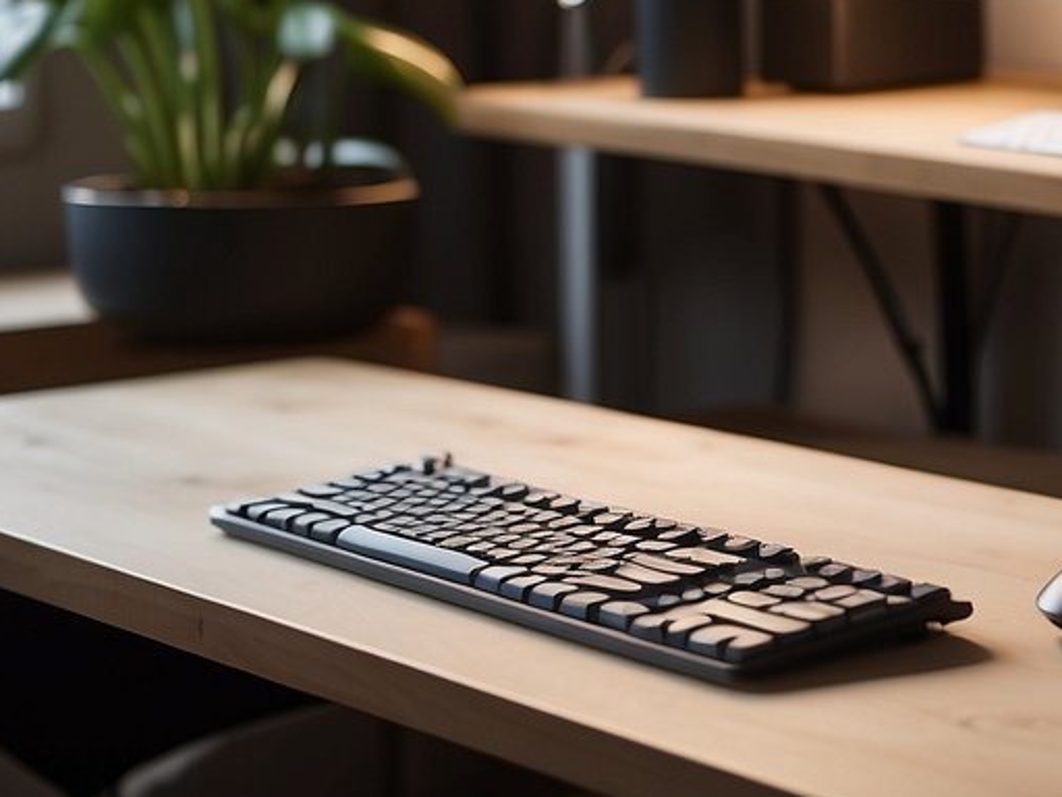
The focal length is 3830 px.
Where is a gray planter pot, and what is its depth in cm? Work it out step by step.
Position in the image: (243, 256)
Opposite edges: (67, 260), (411, 254)
Apparent size = √((411 − 67)² + (260 − 254)²) = 344 px
True size ≈ 22.3 cm
Distance from the camera = focal length × true size / apparent size = 3830 × 22.3 / 344 = 248.3 cm
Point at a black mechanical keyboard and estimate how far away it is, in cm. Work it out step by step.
Position in the image: (594, 571)
Opposite edges: (218, 511), (965, 617)
Apparent size = √((965 − 218)² + (617 − 511)²) = 754 px
True size ≈ 33.9 cm
Distance from the camera = focal length × true size / apparent size = 3830 × 33.9 / 754 = 172.2 cm
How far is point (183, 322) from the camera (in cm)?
246.8
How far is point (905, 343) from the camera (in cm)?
283.0
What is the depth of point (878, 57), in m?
2.622
